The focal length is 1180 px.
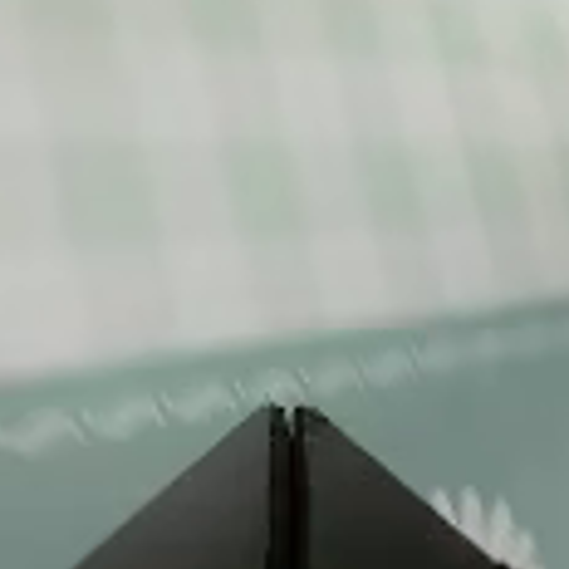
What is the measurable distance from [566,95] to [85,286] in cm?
34.3

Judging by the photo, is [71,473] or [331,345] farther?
[331,345]

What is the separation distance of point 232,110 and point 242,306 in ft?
0.27

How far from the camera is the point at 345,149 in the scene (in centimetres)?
52.6

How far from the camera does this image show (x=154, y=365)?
43.2 cm

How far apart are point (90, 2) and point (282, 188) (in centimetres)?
10.9

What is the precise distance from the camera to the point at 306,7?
0.53 metres

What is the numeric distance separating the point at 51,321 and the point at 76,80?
93 mm

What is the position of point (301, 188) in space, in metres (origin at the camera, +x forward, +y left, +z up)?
(0.502, -0.007, 0.041)

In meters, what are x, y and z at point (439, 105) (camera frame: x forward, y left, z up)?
(0.578, -0.076, 0.088)

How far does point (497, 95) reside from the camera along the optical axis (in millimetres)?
611

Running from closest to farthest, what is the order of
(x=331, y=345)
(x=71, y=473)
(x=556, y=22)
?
(x=71, y=473), (x=331, y=345), (x=556, y=22)

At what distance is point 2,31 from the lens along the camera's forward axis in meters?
0.42

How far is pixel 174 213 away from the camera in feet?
1.49

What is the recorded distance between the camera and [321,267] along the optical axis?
0.50 meters

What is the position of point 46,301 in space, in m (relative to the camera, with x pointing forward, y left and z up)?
(0.409, 0.082, -0.006)

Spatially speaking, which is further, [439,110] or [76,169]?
[439,110]

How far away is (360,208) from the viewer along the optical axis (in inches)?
20.61

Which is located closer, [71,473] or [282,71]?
[71,473]

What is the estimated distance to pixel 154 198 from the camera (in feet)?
1.48

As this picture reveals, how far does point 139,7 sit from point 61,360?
15.0 centimetres

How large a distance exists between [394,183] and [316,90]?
2.27 inches

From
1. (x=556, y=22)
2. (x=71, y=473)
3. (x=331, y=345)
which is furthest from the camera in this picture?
(x=556, y=22)
